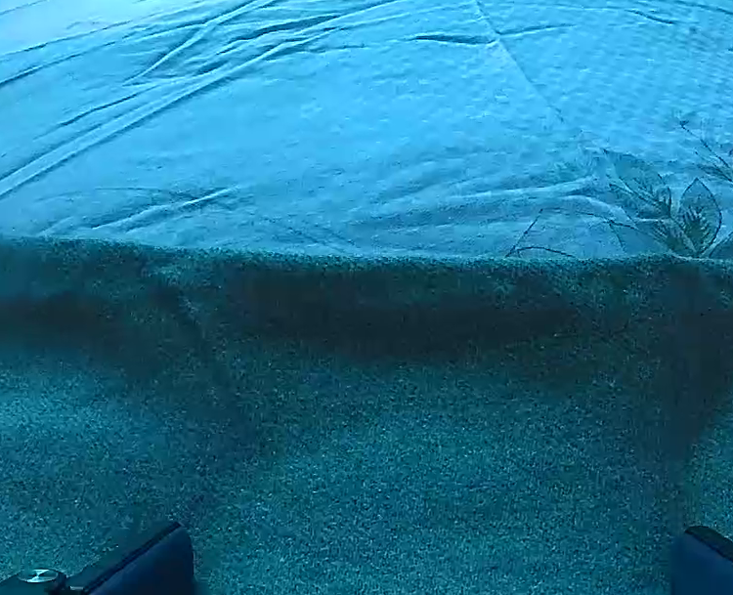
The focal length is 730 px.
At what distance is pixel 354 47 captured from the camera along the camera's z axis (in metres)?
0.385

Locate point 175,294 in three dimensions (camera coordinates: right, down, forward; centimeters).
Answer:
(-5.2, -0.1, 19.6)

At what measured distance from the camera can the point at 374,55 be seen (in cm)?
37.2

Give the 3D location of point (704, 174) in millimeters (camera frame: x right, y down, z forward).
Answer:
(121, -47, 243)

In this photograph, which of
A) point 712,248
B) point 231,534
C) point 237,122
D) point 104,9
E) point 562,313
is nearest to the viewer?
point 231,534

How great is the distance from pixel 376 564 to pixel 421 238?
0.376ft

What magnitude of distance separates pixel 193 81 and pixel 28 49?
21.6 centimetres

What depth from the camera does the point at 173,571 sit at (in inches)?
4.93

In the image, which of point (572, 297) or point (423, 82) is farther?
point (423, 82)

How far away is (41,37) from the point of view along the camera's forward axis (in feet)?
1.675

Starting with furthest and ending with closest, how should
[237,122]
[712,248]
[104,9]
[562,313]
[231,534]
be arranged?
1. [104,9]
2. [237,122]
3. [712,248]
4. [562,313]
5. [231,534]

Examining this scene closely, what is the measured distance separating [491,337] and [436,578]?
6.4cm

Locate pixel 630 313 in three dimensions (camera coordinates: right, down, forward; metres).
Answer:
(0.066, 0.003, 0.175)

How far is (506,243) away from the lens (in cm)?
22.0

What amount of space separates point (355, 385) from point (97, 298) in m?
0.081

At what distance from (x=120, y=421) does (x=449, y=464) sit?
0.079 meters

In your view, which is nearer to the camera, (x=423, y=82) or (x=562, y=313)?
(x=562, y=313)

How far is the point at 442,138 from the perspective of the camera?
27.9 centimetres

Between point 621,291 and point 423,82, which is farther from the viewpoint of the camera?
point 423,82

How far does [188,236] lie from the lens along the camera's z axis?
24.1 centimetres

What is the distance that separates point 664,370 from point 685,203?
92 mm

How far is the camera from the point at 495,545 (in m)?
0.137

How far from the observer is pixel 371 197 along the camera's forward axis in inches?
9.77
